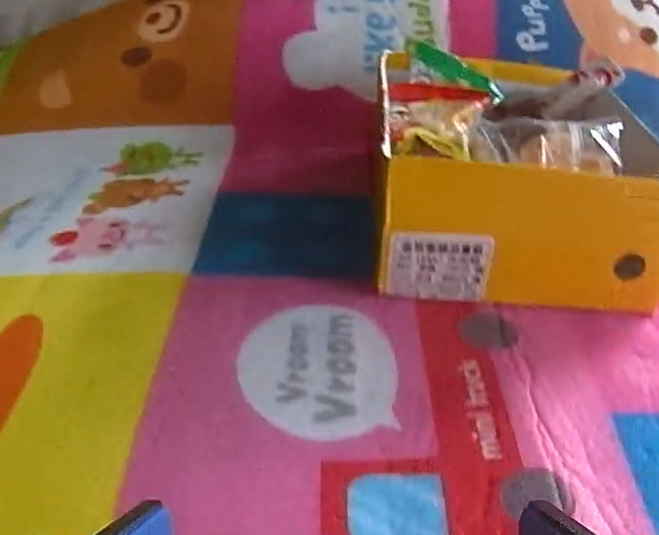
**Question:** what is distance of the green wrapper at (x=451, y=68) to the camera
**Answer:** 16.9 inches.

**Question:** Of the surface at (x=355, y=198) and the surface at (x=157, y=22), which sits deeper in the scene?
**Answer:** The surface at (x=157, y=22).

